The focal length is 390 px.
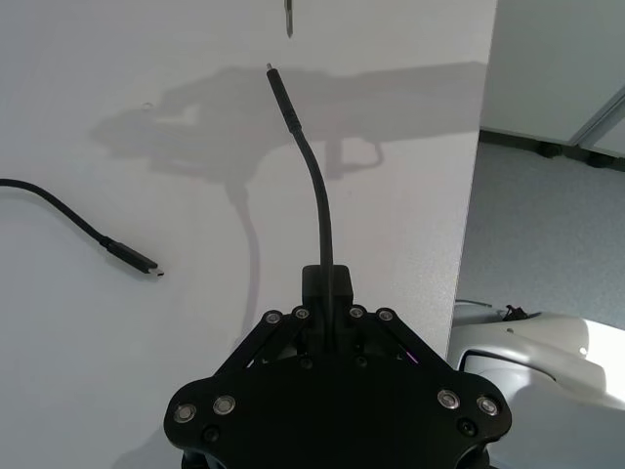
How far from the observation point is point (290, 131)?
26.9cm

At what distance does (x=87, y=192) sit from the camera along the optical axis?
237 millimetres

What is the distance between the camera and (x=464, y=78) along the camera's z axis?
0.996 feet

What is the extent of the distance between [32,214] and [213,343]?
0.14 m

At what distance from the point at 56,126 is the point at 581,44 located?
1.40 m

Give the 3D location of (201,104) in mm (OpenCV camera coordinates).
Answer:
(-81, -97, 281)

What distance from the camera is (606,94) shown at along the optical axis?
1270mm

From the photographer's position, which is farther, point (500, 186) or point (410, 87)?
point (500, 186)

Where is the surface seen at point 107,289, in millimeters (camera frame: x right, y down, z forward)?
(-114, 30, 214)

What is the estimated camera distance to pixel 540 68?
1.24m

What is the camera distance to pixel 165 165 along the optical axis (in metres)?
0.25

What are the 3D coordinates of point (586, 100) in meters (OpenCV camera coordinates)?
(0.949, -0.469, 1.313)

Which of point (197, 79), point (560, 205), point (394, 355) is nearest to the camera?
point (394, 355)

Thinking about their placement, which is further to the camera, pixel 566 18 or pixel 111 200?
pixel 566 18

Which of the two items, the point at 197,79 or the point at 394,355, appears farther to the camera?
the point at 197,79

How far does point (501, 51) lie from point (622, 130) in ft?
1.98

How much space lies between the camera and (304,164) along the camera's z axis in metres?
0.26

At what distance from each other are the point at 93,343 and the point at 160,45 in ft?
0.77

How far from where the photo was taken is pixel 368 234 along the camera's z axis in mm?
245

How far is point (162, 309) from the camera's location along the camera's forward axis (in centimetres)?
21.2

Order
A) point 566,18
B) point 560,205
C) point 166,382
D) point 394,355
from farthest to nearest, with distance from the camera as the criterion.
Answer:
point 560,205
point 566,18
point 166,382
point 394,355

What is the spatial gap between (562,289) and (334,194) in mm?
1411

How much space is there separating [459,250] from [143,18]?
311mm
